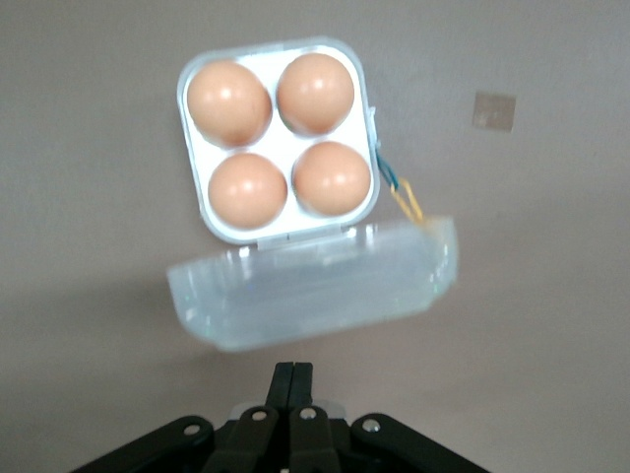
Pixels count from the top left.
Query: Is point (351,187) nearer to the camera than point (113,244), or the other way round?
Result: point (351,187)
Query: If I'm looking through this camera, how far away is point (53,356)?
Result: 0.238 m
Query: Compared to point (291,438), how much farther from the lens is point (362,226)?
Result: 0.149 m
Query: Give the depth of point (468,374) relative to the camera.
Result: 0.278 m
Query: Give me the range from the camera to point (590,229).
Result: 0.276 m
Query: need distance point (351,187) to point (468,374)
Result: 0.174 m
Query: Please give distance of point (590,229) from point (291,438).
Result: 0.276 m
